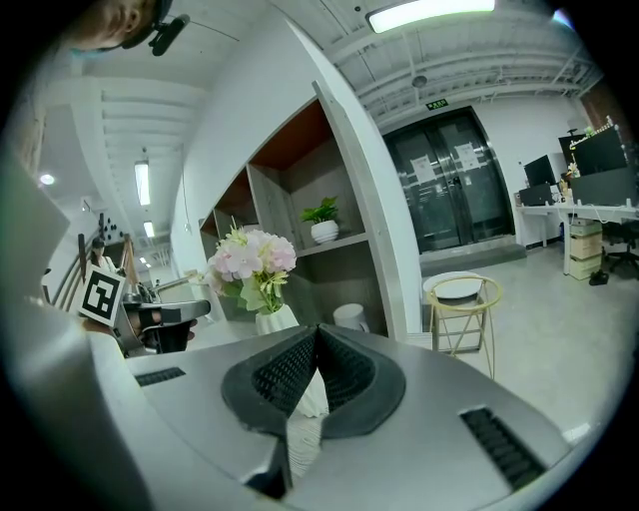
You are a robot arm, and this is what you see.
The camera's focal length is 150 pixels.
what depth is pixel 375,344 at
0.076 metres.
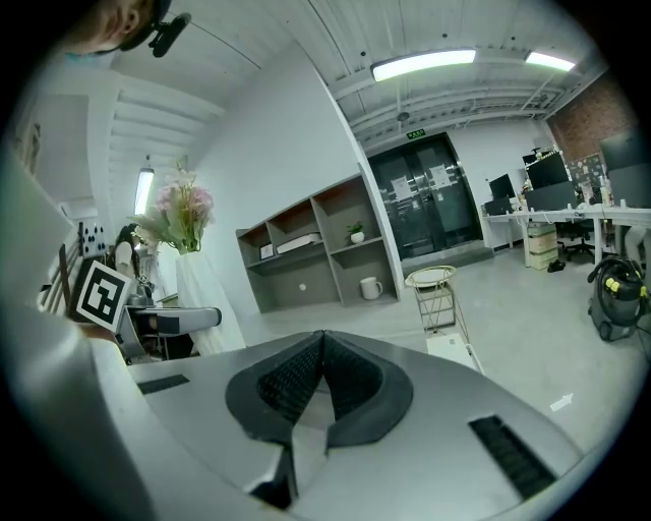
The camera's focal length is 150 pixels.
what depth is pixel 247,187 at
1.009 metres.
